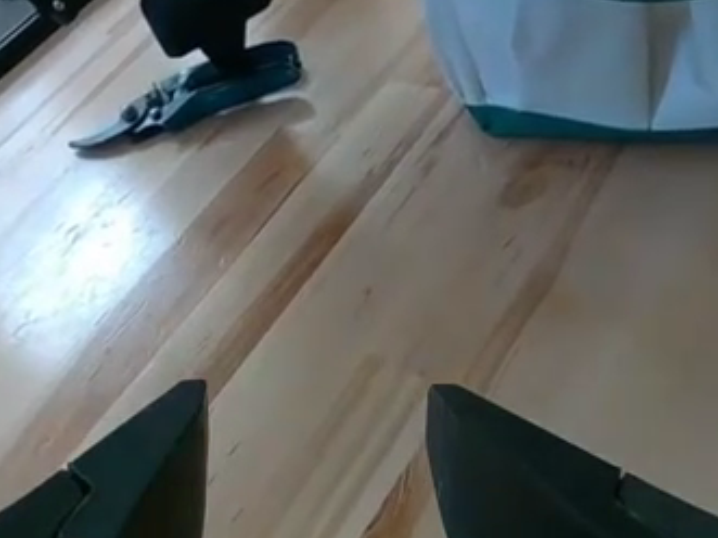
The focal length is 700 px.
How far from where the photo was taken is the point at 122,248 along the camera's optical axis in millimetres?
376

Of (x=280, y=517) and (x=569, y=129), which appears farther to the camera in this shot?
(x=569, y=129)

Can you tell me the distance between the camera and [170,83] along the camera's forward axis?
45.4 centimetres

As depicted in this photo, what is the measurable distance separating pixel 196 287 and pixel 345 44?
20.2 centimetres

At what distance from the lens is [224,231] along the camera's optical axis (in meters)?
0.364

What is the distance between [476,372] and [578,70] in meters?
0.127

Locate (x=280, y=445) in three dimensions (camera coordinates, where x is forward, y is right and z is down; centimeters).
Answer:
(26.9, -3.1, 6.9)

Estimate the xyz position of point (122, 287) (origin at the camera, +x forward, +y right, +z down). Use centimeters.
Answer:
(35.5, -12.4, 1.0)

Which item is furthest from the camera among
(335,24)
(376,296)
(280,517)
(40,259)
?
(335,24)

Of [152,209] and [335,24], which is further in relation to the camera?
[335,24]

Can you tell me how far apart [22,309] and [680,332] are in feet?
1.021

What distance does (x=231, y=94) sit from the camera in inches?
17.02

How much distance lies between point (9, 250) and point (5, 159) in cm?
11.0

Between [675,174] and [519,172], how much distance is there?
0.062 m

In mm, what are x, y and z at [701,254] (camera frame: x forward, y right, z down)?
(286, 127, -5)

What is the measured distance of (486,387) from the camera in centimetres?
26.7

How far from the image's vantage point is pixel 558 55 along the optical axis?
29.4 centimetres

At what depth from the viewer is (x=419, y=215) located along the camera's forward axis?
1.101ft

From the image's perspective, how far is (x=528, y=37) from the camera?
0.292 metres

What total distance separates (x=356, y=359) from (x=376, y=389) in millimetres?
18

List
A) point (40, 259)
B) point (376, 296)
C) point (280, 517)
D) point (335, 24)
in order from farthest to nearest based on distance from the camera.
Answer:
point (335, 24) > point (40, 259) > point (376, 296) > point (280, 517)

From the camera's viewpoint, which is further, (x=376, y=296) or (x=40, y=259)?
(x=40, y=259)

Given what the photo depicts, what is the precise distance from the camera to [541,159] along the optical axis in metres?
0.342
